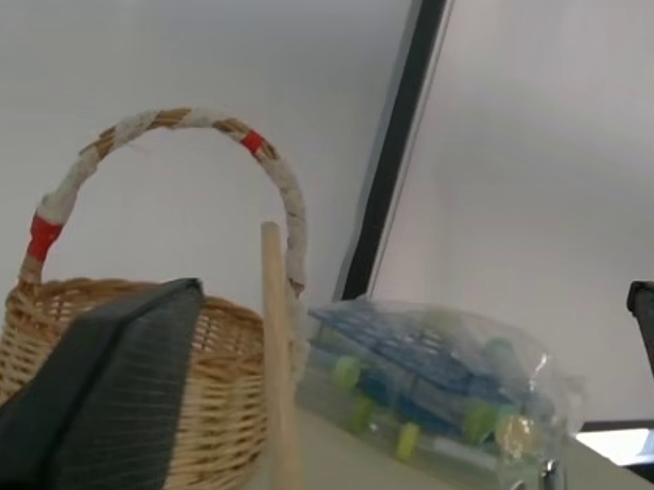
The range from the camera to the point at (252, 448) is 42.4 cm.
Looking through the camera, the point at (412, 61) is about 90.0 cm away.
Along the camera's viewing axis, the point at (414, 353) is 60.1 cm out.
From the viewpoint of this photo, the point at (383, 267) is 96.9 cm away.
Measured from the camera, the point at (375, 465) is 52.7 cm away.
